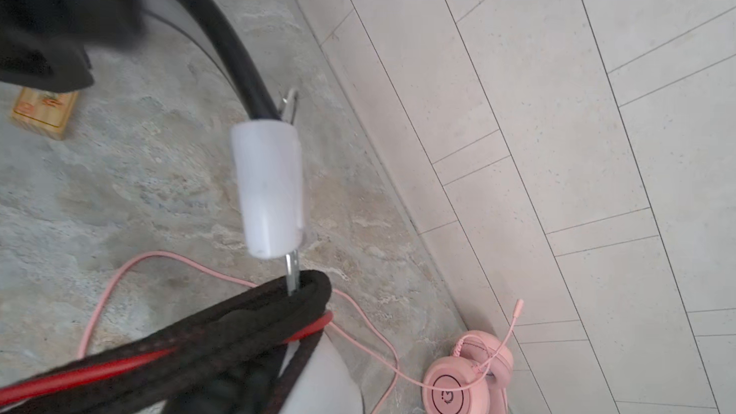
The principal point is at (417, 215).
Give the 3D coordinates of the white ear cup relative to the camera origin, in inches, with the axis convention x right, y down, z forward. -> (3.0, 7.8, 18.6)
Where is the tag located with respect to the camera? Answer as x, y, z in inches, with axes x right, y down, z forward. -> (-1.5, -0.7, 3.9)
